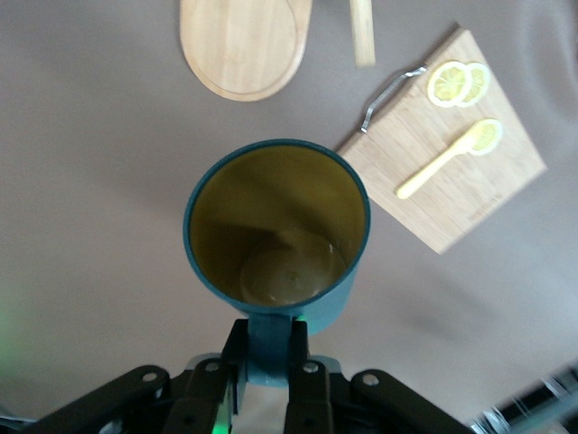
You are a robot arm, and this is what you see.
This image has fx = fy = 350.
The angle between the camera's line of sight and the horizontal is 52 deg.
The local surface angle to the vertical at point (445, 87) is 87 deg.
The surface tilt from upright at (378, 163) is 89 deg.
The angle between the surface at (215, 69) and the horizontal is 2 deg.
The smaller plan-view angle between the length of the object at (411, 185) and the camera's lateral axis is 45 deg.
